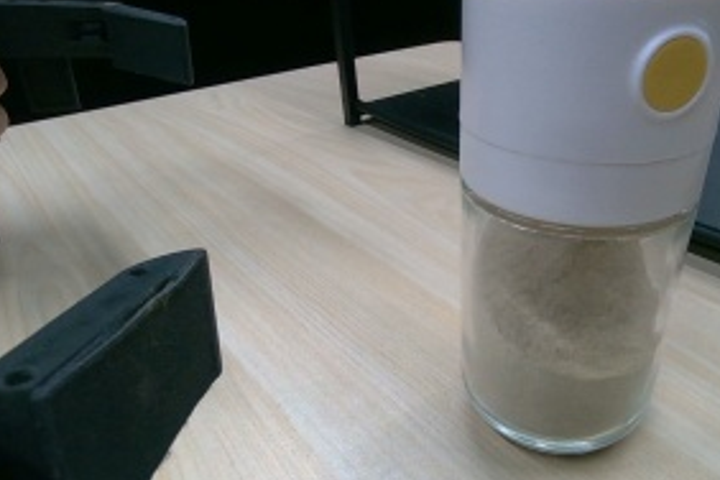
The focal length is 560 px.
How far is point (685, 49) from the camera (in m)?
0.108
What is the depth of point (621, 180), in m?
0.120
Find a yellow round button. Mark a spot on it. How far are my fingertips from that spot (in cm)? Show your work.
Where the fingertips would meet: pixel (474, 262), depth ≈ 11.2 cm
Yellow round button: pixel (672, 77), depth ≈ 11.1 cm
Ahead = object depth - fingertip depth = 11.1 - 11.2 = -0.1 cm
Right of the fingertips ≈ 4.0 cm
Down from the fingertips ≈ -3.7 cm
Straight-line distance = sqrt(ahead^2 + right^2 + down^2) = sqrt((-0.1)^2 + 4.0^2 + (-3.7)^2) = 5.4 cm
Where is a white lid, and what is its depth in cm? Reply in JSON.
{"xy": [598, 34], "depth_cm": 10.6}
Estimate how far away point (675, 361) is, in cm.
20.9
